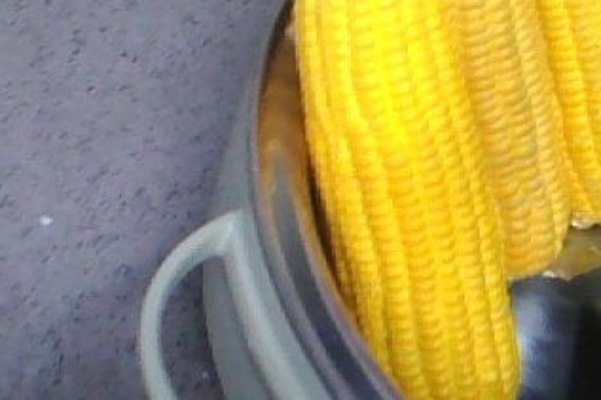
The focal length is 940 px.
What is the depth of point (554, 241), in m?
0.300
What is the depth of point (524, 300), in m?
0.363
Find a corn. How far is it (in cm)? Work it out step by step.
Pixel: (395, 143)
Endpoints: (311, 156), (472, 121)
Size in pixels = √((472 − 311)² + (156 − 121)²) = 165 px
Physical size ≈ 4.4 cm
Distance from the camera = focal length × physical size ÷ size in pixels = 940 × 4.4 ÷ 165 = 25.1 cm
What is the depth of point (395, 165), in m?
0.247
